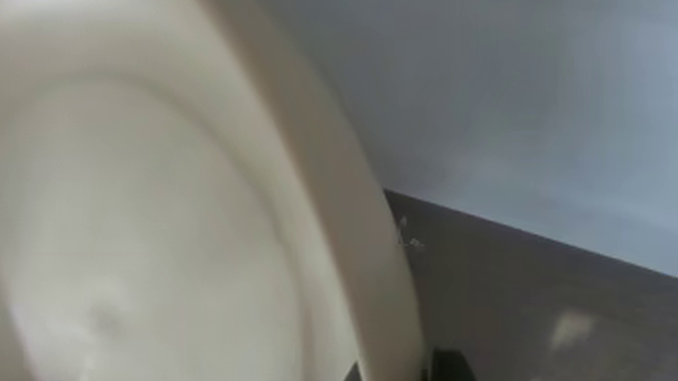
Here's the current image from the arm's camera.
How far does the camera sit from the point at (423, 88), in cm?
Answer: about 12.7 cm
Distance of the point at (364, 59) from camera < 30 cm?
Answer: yes
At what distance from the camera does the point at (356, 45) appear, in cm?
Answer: about 13.3 cm
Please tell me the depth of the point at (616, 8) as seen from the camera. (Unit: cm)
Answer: about 10.4 cm
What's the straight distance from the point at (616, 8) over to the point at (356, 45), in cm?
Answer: about 5.3 cm
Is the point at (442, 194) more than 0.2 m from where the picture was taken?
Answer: no
